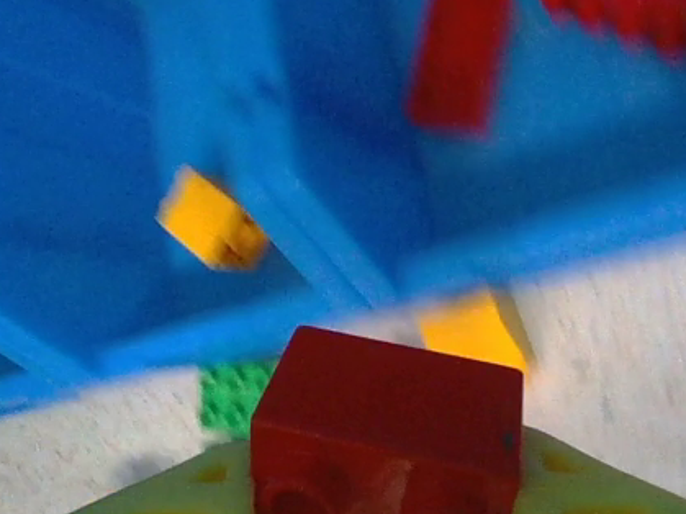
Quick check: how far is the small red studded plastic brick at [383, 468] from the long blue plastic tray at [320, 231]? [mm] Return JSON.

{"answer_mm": 135}

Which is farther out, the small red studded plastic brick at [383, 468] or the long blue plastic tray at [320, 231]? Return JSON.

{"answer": "long blue plastic tray"}

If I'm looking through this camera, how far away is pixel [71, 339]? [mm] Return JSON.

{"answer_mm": 294}

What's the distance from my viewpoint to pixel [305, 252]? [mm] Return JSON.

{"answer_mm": 212}

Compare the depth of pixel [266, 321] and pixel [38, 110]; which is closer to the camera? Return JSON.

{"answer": "pixel [266, 321]"}

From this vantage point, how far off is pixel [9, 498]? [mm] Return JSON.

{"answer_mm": 402}

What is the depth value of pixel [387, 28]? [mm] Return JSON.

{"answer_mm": 296}

